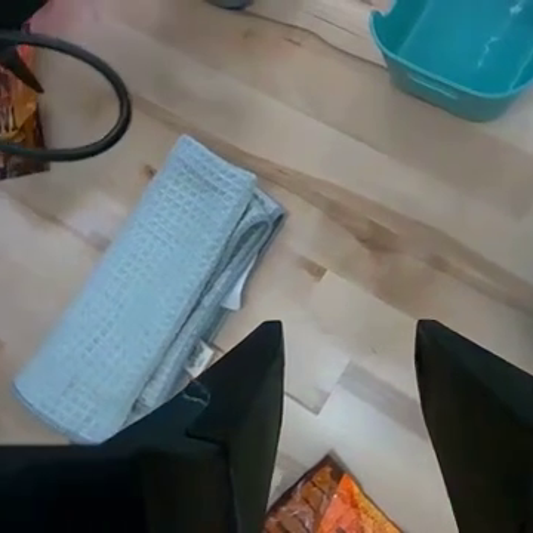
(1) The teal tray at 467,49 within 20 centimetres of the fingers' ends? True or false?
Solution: False
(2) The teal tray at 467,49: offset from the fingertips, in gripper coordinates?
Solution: Right by 9.3 centimetres, up by 7.8 centimetres, forward by 26.2 centimetres
